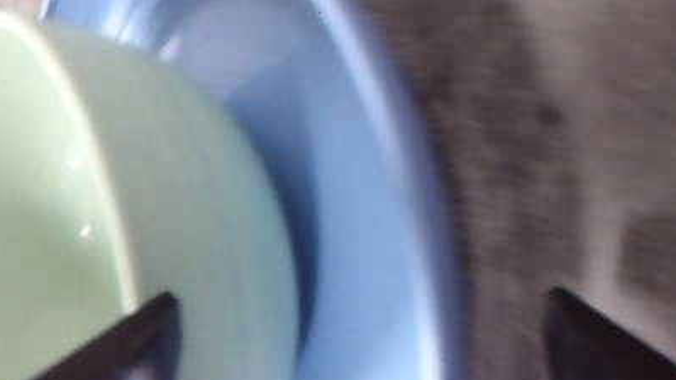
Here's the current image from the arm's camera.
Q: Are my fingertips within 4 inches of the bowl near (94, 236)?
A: no
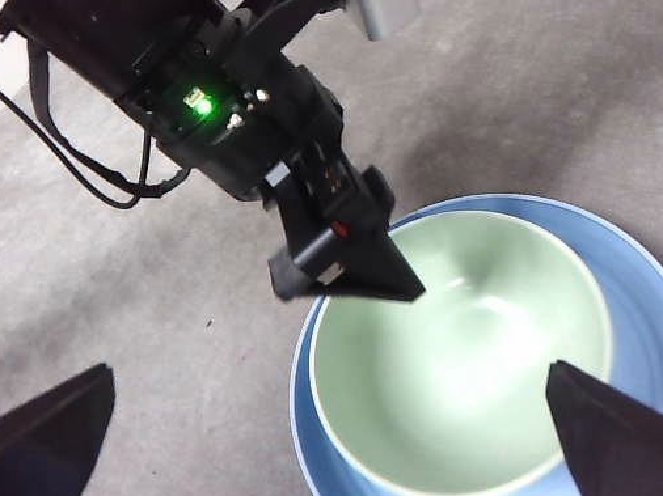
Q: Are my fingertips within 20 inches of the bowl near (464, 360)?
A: yes
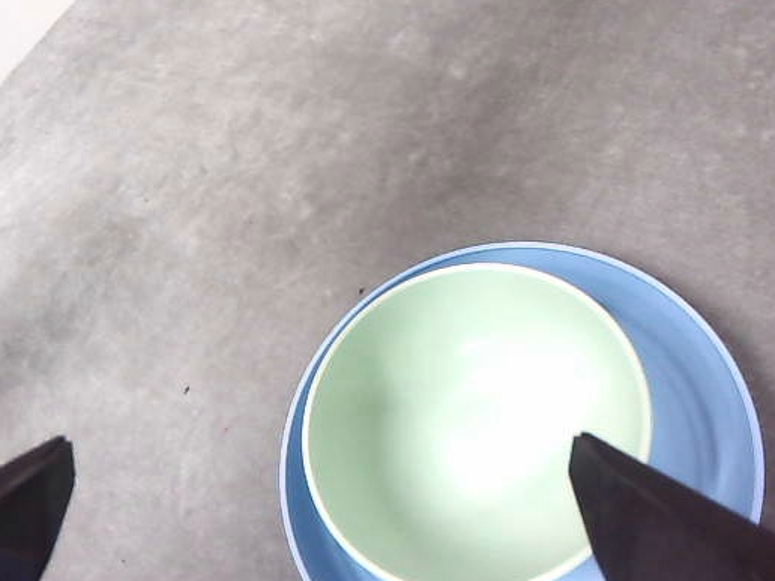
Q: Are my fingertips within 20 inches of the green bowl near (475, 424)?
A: yes
